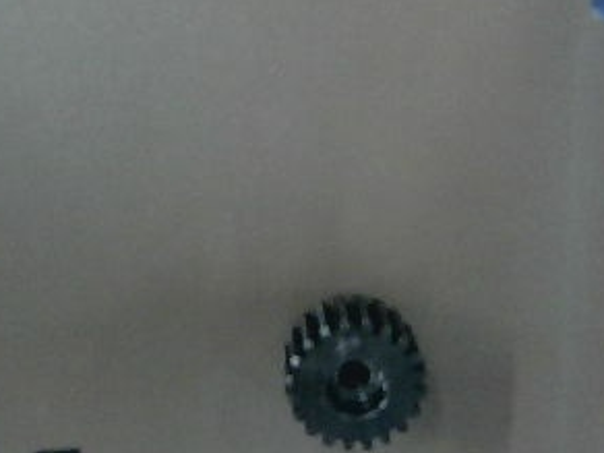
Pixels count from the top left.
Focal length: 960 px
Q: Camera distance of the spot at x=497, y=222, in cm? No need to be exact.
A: 15
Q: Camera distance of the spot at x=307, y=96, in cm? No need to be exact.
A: 15
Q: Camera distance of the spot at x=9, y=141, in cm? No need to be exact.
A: 15
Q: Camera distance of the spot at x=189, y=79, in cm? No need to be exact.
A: 14
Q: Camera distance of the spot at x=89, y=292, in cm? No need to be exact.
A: 15
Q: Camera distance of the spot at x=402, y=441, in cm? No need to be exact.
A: 17
